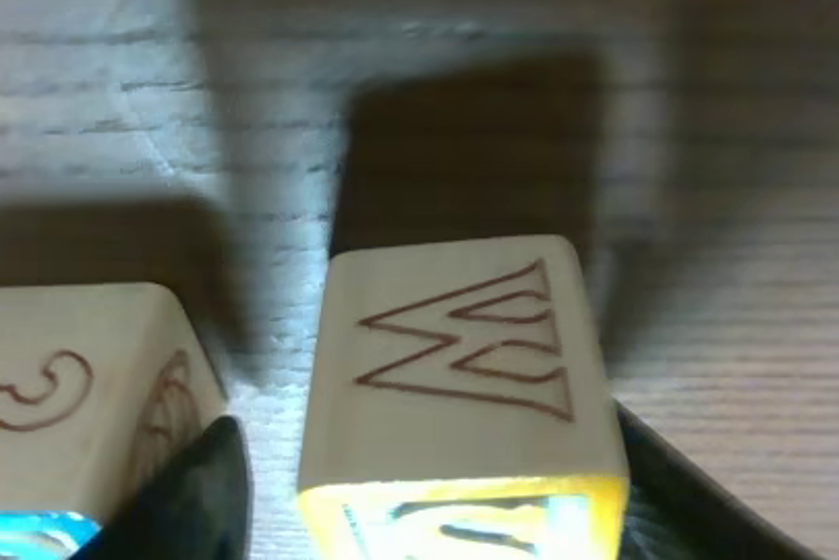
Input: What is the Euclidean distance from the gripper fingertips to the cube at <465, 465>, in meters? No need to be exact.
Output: 0.04 m
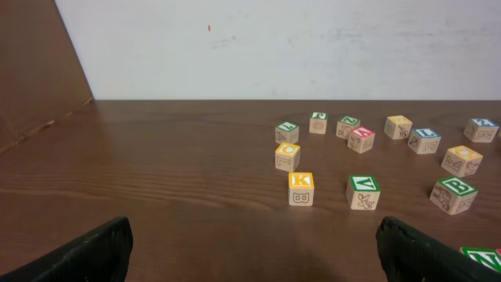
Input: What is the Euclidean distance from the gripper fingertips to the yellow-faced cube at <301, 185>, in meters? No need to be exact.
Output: 0.22 m
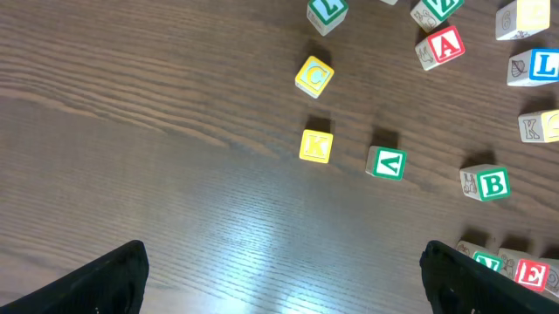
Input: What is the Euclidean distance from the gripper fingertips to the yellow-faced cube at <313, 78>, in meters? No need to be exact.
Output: 0.22 m
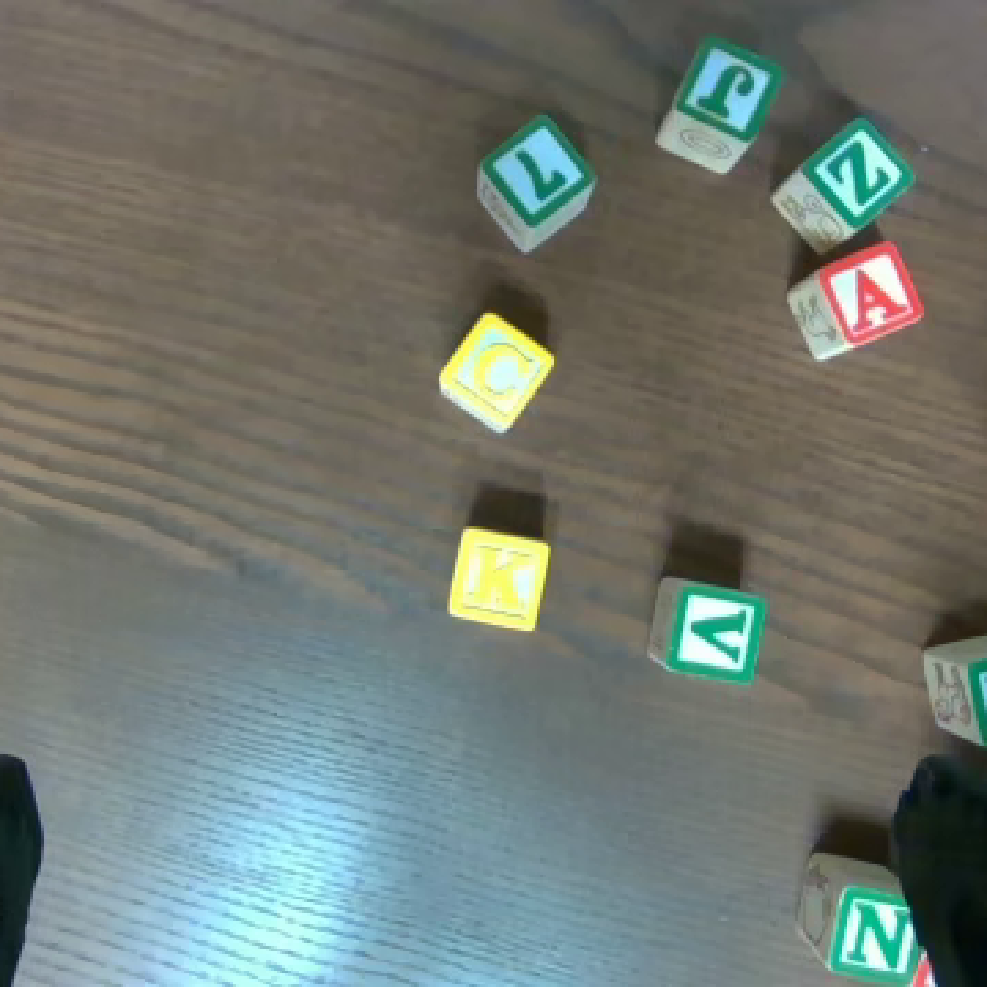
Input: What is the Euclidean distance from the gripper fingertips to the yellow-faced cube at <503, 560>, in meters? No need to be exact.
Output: 0.21 m
